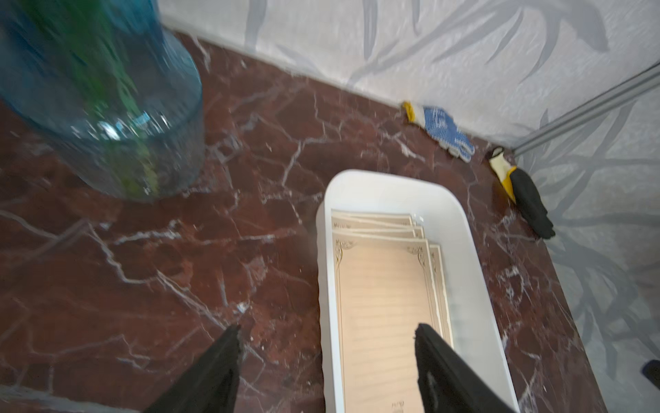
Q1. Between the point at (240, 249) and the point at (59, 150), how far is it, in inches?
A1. Close to 6.6 in.

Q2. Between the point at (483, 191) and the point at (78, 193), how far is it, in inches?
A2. Close to 27.5 in.

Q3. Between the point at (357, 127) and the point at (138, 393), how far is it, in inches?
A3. Close to 17.0 in.

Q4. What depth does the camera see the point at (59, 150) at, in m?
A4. I'd say 0.174 m.

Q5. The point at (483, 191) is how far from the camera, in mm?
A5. 551 mm, roughly.

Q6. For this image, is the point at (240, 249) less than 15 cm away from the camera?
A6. nope

